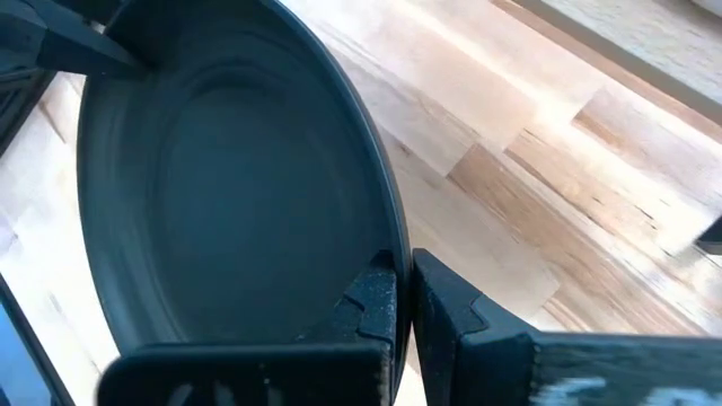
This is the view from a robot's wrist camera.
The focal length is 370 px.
In this picture, how far from the camera is point (535,49) (inches)? Round it.
Approximately 11 in.
Quick one: depth of point (688,256) (inches)? Round it.
It's about 10 in away.
If I'm looking through this camera, how far away is point (568,146) (inches)? Round it.
I'd say 11 in.
What depth does the camera see point (178,121) at (inches)? Round it.
That's 6 in.
What distance separates point (424,140) from the camera (inches)? Round it.
Depth: 12 in.
Please tell me the depth of point (634,229) as seen from the camera. Use inches. Round it.
Estimated at 10 in.
